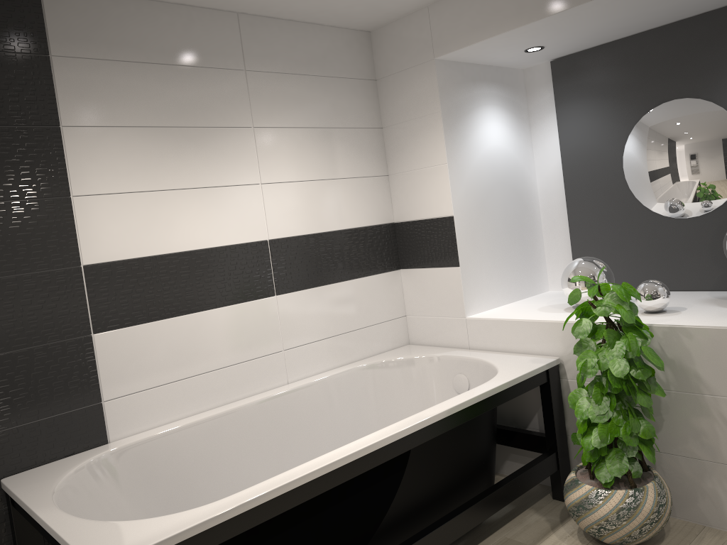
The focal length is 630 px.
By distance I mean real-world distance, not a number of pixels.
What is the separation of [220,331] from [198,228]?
0.49 metres

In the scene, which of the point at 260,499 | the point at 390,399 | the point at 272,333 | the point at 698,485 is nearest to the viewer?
the point at 260,499

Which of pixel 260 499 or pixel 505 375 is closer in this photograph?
pixel 260 499

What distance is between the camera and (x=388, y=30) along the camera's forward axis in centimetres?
356

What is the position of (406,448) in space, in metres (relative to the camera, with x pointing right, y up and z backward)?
(0.16, -0.72, -2.31)

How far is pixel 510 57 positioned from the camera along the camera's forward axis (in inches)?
140

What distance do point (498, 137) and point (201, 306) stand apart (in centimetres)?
196

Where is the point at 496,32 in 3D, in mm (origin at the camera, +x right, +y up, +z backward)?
(644, 1060, -3046)

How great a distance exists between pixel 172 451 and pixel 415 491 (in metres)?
1.03

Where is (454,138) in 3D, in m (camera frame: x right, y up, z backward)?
(0.49, 0.62, -3.42)

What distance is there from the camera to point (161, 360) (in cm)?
273

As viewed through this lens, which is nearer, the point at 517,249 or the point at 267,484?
the point at 267,484

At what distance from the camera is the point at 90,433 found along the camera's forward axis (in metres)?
2.52

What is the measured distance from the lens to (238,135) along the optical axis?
9.98ft

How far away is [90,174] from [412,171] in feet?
5.63

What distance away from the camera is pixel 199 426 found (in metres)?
2.73

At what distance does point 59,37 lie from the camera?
2.51 metres

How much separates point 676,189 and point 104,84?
9.22 feet

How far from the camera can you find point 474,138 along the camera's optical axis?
3.55 metres

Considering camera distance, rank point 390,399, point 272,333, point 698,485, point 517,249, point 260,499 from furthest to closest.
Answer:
point 517,249 > point 390,399 > point 272,333 > point 698,485 > point 260,499

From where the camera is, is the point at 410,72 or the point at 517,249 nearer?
the point at 410,72

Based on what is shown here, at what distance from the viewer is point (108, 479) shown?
7.96 feet

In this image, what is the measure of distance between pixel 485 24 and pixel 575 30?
0.46m
